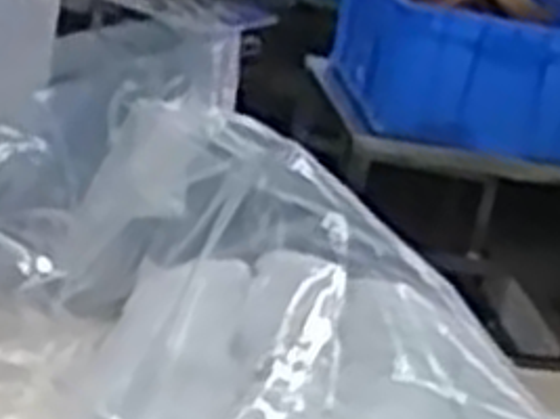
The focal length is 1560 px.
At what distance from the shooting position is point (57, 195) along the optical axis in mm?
722

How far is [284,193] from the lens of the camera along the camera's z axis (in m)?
0.66

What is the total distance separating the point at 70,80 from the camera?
710 millimetres

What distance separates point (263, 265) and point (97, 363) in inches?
3.97

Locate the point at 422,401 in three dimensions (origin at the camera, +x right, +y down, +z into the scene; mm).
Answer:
(57, 77, 625)

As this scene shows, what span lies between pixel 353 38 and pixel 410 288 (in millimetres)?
1715

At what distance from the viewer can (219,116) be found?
61.5cm

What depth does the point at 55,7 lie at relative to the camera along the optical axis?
84.24 inches

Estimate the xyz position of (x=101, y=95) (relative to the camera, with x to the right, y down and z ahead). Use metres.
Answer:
(-0.078, -0.050, 0.689)

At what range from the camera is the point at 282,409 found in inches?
23.28

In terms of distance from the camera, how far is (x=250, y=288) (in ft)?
2.42

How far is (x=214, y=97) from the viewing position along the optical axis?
0.61 metres

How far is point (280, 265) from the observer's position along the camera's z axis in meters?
0.73

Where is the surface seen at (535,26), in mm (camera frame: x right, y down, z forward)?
(360, -258, 2196)

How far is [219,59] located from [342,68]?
6.017 feet
